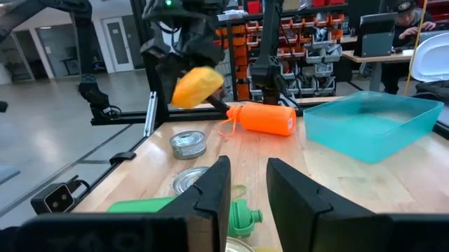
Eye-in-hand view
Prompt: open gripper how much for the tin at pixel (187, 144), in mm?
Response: 75mm

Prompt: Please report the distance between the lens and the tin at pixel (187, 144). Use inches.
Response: 20.1in

